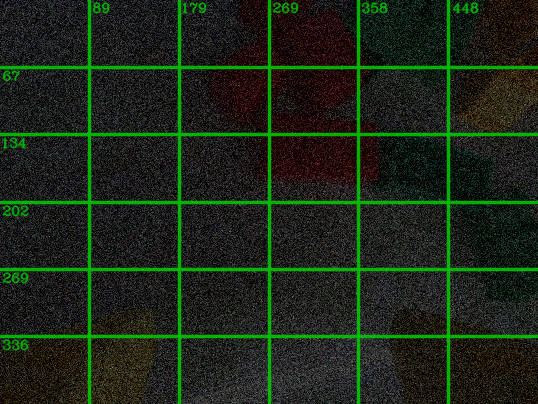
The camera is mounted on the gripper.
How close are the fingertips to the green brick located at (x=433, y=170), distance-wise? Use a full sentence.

Distance from the claw tips to the green brick located at (x=433, y=170) is estimated at 13.4 cm.

